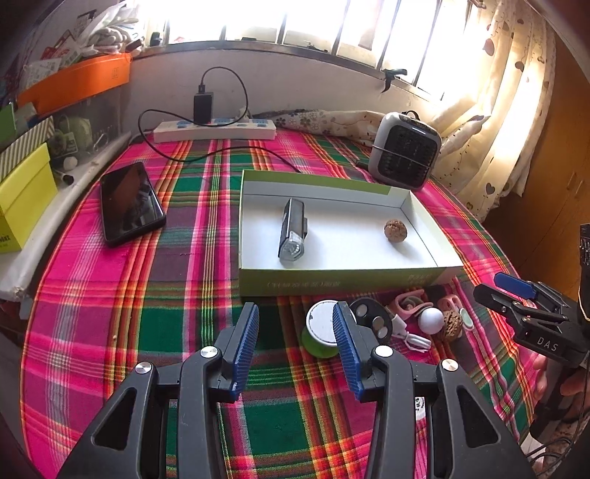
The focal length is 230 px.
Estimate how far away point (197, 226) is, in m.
0.224
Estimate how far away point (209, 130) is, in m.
0.380
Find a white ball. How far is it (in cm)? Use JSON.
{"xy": [430, 319], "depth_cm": 17.2}
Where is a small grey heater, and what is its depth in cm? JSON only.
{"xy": [406, 151], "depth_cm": 33.0}
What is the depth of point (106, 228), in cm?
18.2
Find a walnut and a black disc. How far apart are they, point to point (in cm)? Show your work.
Walnut: pixel (395, 229), depth ≈ 25.0 cm
Black disc: pixel (371, 320), depth ≈ 16.1 cm
Gap in the image plane ≈ 9.9 cm
Depth gap = 25.0 - 16.1 = 8.9 cm
Total distance = √(gap in the image plane² + depth gap²) = √(9.9² + 8.9²) = 13.3 cm
